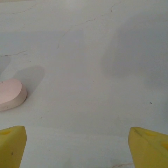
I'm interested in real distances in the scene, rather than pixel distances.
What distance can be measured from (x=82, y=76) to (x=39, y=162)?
13.2cm

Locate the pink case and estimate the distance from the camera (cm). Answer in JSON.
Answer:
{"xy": [4, 94], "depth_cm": 18.5}

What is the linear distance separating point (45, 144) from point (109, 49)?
0.609ft

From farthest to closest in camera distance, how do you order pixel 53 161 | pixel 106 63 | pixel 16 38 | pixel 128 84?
1. pixel 16 38
2. pixel 106 63
3. pixel 128 84
4. pixel 53 161

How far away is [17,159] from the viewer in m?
0.079

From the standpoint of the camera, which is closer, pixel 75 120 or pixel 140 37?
pixel 75 120

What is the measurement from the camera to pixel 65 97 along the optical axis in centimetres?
20.3

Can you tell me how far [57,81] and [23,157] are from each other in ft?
0.375

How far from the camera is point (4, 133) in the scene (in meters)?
0.076

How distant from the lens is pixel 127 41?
0.850 ft

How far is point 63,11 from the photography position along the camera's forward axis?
342mm

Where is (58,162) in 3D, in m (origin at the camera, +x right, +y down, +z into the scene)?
(-0.029, 0.090, 0.156)

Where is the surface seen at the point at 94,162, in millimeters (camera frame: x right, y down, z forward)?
(12, 88, 153)

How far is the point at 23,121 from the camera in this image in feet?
0.612

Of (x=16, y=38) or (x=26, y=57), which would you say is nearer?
(x=26, y=57)

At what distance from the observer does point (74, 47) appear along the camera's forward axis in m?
0.262

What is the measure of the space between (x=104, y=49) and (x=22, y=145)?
210mm

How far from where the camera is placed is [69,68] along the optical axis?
234 millimetres
